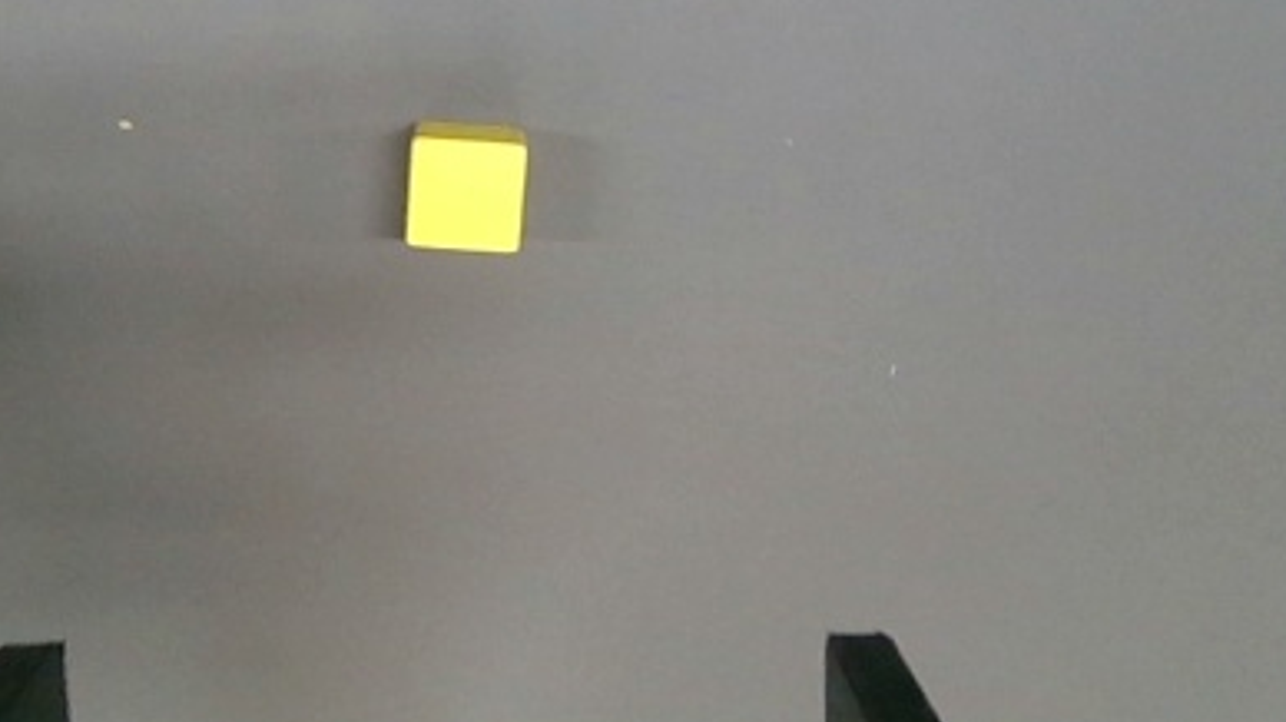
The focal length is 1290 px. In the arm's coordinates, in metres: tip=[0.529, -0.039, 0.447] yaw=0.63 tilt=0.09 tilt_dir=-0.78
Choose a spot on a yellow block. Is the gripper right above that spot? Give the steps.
Yellow block: at (465, 163)
Where the gripper would land: (488, 144)
Gap right in the image ≈ -0.009 m
Gap up in the image ≈ -0.008 m
Image right, in the arm's axes = (cos(yaw), sin(yaw)) = (cos(0.63), sin(0.63)) = (0.808, 0.589)
Image up, in the arm's axes = (-sin(yaw), cos(yaw)) = (-0.589, 0.808)
Move = gap right * image right + gap up * image up = -0.009 * (0.808, 0.589) + (-0.008) * (-0.589, 0.808) = (-0.003, -0.012) m
New position = tip + move = (0.529, -0.039) + (-0.003, -0.012) = (0.526, -0.051) m
Distance to move = sqrt((-0.003)^2 + (-0.012)^2) = 0.012 m
Lined up (within 0.02 m)? 0.012 < 0.02, so yes
